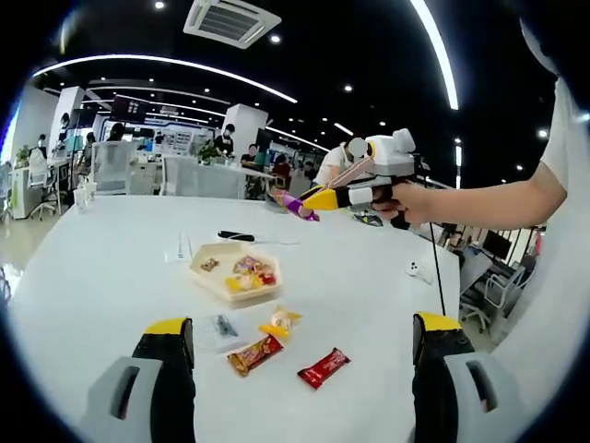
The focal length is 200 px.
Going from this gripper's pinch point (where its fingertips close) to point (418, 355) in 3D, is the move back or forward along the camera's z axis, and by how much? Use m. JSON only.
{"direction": "back", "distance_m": 0.055}

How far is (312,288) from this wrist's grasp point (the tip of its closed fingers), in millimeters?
345

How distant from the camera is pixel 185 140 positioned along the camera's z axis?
503.4 centimetres

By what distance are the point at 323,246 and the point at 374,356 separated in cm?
49.5

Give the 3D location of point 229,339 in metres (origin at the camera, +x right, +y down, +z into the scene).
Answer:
(-0.104, 0.165, 0.240)

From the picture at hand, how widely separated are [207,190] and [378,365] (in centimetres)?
112.5

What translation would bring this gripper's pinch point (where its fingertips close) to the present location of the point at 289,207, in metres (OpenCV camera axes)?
(-0.013, -0.080, 0.161)

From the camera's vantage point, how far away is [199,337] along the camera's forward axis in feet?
0.77

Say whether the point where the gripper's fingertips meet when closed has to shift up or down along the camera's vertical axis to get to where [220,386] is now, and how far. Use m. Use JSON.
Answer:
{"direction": "down", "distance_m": 0.150}

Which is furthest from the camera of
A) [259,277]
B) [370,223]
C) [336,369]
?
[370,223]

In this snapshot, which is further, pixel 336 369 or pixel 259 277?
pixel 259 277

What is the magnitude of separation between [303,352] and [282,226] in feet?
2.02

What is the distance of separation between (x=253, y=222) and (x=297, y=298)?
461 millimetres

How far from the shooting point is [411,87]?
7.483 ft

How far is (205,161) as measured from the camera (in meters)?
2.76

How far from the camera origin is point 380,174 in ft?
0.90

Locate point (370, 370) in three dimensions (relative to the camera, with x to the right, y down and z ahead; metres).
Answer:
(0.117, 0.237, 0.244)

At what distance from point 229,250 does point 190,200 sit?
0.53 meters

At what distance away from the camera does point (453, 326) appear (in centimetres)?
7.1

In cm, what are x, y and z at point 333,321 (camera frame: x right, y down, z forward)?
(6.7, 18.9, 35.6)

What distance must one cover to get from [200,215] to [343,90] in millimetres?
4017

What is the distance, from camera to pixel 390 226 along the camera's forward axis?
165.6 cm

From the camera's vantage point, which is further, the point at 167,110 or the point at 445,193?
the point at 167,110

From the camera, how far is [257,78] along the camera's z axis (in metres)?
3.11

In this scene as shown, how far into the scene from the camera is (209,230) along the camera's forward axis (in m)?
0.60

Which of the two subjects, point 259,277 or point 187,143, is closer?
point 259,277

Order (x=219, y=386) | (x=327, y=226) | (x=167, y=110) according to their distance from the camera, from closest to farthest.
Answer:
(x=219, y=386) < (x=327, y=226) < (x=167, y=110)
